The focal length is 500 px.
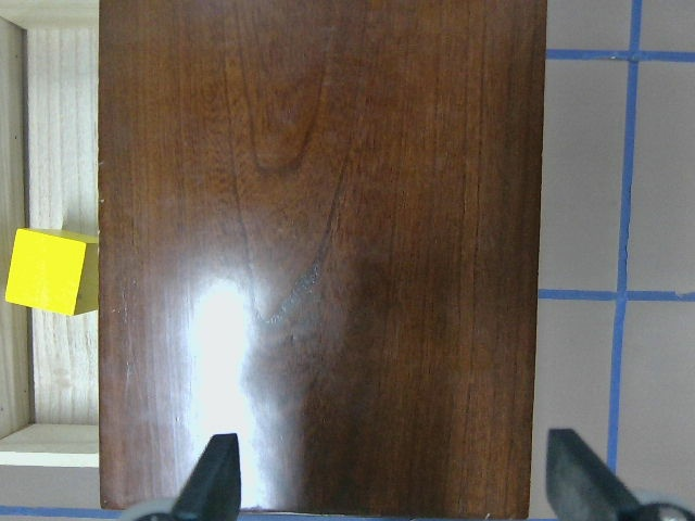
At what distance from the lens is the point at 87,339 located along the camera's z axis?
386 mm

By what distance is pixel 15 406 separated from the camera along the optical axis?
0.38m

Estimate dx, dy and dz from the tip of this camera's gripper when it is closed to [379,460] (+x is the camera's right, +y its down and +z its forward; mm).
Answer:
(5, 61, 139)

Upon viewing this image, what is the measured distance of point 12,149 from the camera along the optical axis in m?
0.37

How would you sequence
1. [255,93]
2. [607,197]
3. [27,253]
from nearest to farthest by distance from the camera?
[255,93], [27,253], [607,197]

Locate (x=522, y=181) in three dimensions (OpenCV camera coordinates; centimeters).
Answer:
(10.0, -4.7, 29.2)

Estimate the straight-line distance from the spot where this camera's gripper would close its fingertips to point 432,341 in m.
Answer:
0.14

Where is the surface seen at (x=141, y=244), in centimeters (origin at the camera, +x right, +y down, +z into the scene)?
(-12.2, -1.0, 29.4)

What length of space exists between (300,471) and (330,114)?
0.21m

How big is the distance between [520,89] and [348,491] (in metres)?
0.26

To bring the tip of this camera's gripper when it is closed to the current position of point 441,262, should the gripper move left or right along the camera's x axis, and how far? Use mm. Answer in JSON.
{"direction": "right", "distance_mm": 41}

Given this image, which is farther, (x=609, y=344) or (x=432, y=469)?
(x=609, y=344)

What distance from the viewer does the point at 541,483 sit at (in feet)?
1.70

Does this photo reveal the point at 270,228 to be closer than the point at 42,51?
Yes

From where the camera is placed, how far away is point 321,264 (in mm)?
294

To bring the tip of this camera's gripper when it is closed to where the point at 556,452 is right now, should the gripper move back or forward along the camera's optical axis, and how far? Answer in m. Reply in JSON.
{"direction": "back", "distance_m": 0.022}

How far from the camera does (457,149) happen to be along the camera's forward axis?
291mm

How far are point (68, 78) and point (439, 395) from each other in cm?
35.1

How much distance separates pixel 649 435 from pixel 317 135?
0.47 m

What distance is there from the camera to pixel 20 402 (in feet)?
1.27

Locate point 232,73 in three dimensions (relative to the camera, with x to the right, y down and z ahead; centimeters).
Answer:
(-6.8, -10.9, 29.0)

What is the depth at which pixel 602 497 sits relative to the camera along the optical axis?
0.367ft

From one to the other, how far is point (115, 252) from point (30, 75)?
0.20 meters

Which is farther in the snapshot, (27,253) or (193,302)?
(27,253)

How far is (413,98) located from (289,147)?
0.251ft

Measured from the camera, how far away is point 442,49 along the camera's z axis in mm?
289

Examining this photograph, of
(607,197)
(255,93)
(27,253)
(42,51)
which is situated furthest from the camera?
(607,197)
